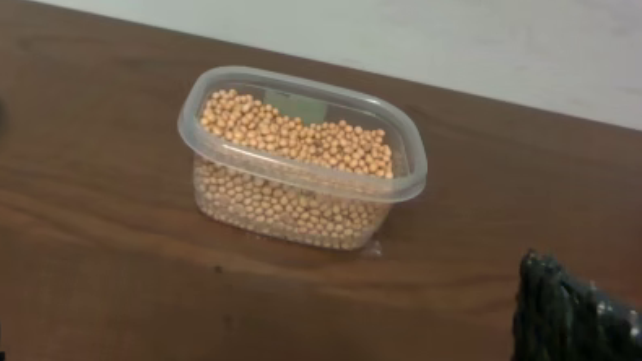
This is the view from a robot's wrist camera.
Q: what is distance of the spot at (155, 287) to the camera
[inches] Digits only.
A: 11.8
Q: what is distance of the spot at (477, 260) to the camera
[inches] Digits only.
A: 15.9
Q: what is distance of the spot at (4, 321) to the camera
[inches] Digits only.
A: 10.0
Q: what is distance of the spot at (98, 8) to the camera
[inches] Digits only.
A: 22.3
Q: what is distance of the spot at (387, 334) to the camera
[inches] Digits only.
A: 12.8
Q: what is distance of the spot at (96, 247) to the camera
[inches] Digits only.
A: 12.2
